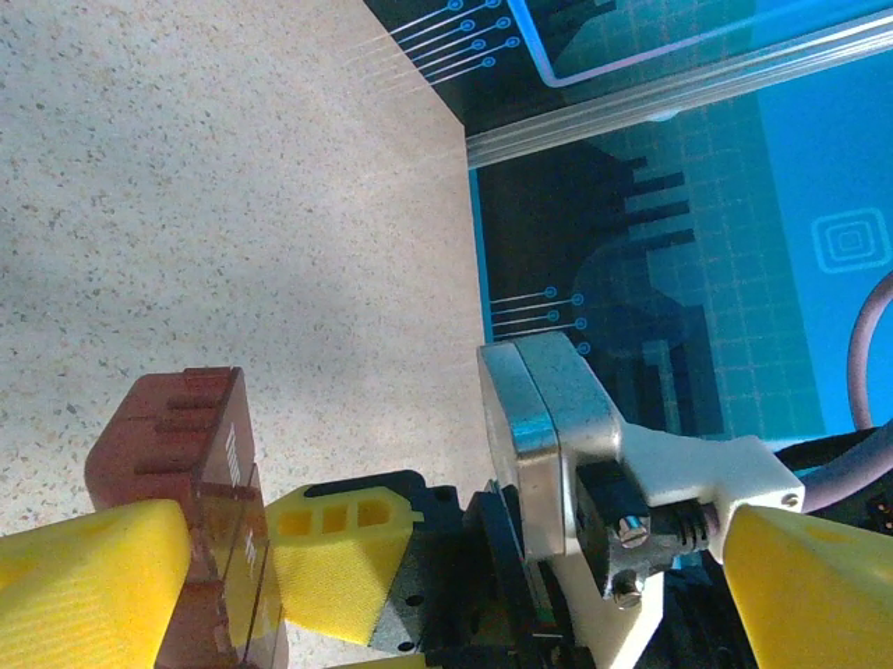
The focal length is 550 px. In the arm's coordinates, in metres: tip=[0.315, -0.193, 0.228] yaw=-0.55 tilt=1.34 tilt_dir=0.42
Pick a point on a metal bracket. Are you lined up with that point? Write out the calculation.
Metal bracket: at (551, 439)
Going straight down, the gripper lands at: (231, 540)
Error right in the picture: about 0.015 m
Error up in the picture: about 0.019 m
Picture right, in the arm's axes = (cos(yaw), sin(yaw)) = (cos(-0.55), sin(-0.55)) = (0.853, -0.523)
Picture up, in the arm's axes = (-sin(yaw), cos(yaw)) = (0.523, 0.853)
Move = error right * picture right + error up * picture up = 0.015 * (0.853, -0.523) + 0.019 * (0.523, 0.853) = (0.023, 0.008) m
New position = tip + move = (0.315, -0.193) + (0.023, 0.008) = (0.338, -0.185) m
Distance to move = sqrt(0.023^2 + 0.008^2) = 0.024 m
Lined up (within 0.02 m)? 0.024 >= 0.02, so no
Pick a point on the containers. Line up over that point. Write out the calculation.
Containers: at (175, 453)
Going straight down, the gripper lands at: (231, 540)
Error right in the picture: about -0.022 m
Error up in the picture: about 0.012 m
Picture right, in the arm's axes = (cos(yaw), sin(yaw)) = (cos(-0.55), sin(-0.55)) = (0.853, -0.523)
Picture up, in the arm's axes = (-sin(yaw), cos(yaw)) = (0.523, 0.853)
Move = error right * picture right + error up * picture up = -0.022 * (0.853, -0.523) + 0.012 * (0.523, 0.853) = (-0.012, 0.022) m
New position = tip + move = (0.315, -0.193) + (-0.012, 0.022) = (0.303, -0.171) m
Distance to move = sqrt((-0.012)^2 + 0.022^2) = 0.025 m
Lined up before the move (within 0.02 m)? 0.025 >= 0.02, so no
